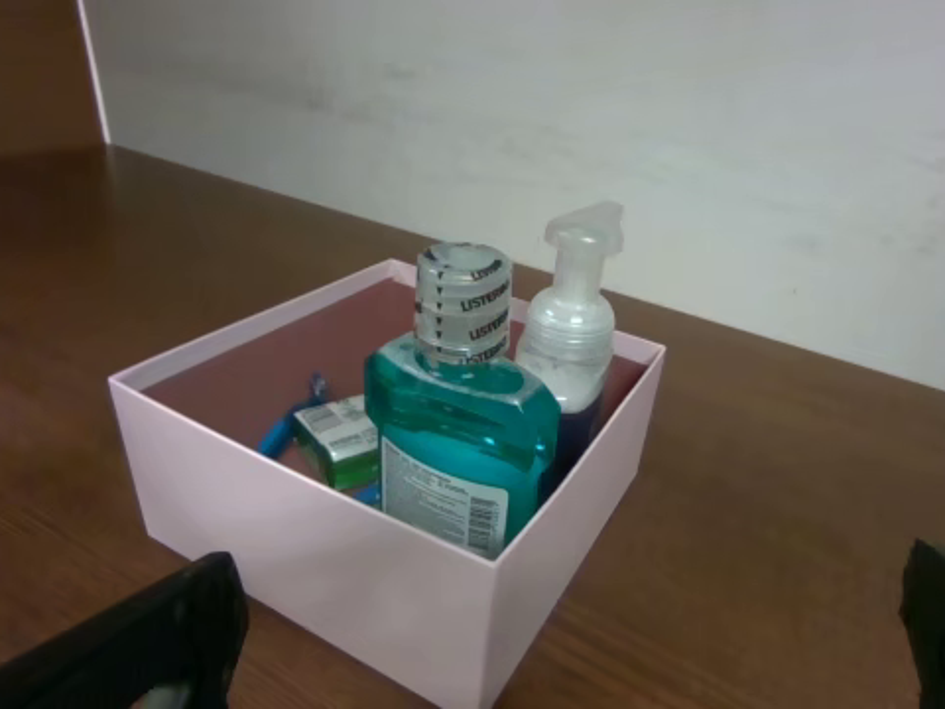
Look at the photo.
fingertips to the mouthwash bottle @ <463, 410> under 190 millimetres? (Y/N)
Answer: Y
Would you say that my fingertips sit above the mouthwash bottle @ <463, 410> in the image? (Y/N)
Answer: N
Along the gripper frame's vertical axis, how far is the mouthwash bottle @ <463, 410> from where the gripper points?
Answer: down: 38 millimetres
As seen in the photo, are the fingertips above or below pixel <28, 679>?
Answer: above
